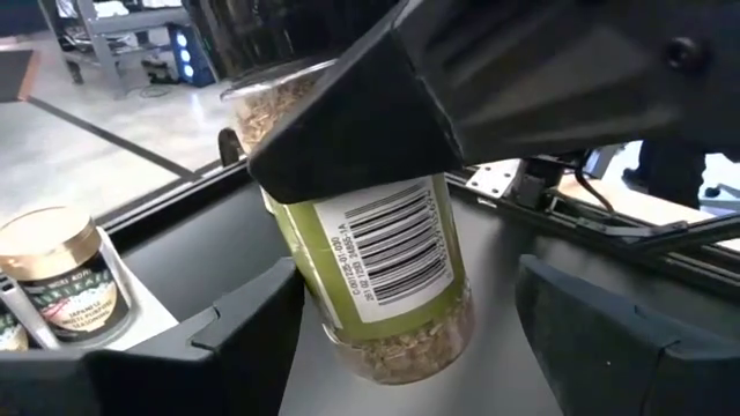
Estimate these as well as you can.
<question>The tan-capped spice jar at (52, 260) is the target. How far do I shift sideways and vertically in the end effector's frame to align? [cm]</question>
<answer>22.8 to the left and 6.1 down</answer>
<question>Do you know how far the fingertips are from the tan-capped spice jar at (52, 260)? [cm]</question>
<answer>26.8</answer>
